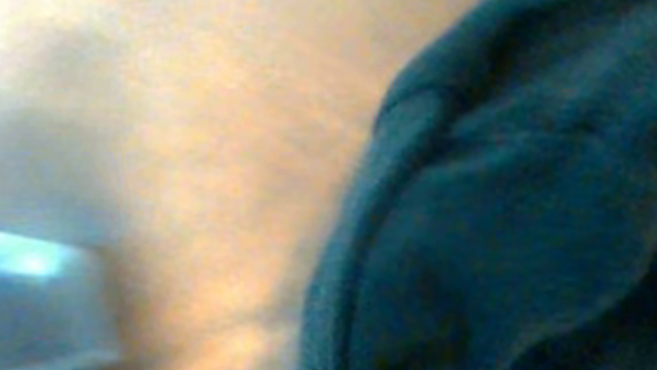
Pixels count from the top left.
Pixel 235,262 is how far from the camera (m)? Estimated at 0.304 metres.
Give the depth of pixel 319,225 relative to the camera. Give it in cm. Roughly 28.2 centimetres from the viewpoint.
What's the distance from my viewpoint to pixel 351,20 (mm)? Looks like 286 millimetres.
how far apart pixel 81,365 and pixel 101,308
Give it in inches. 1.3 inches or so.
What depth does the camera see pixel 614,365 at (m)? Approximately 0.196 metres.
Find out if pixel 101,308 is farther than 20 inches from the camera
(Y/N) N.
